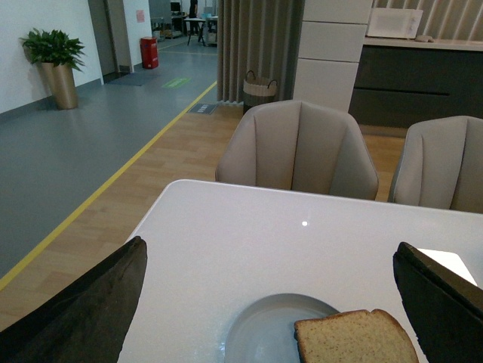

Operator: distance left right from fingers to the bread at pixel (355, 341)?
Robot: Around 141 mm to the right.
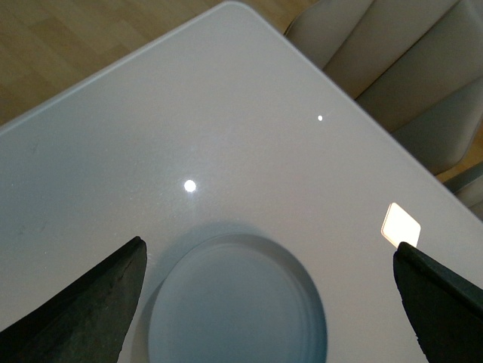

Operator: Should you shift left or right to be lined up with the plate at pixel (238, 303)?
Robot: Looks like left.
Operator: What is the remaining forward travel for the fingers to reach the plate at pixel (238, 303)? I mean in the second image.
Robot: 146 mm ahead.
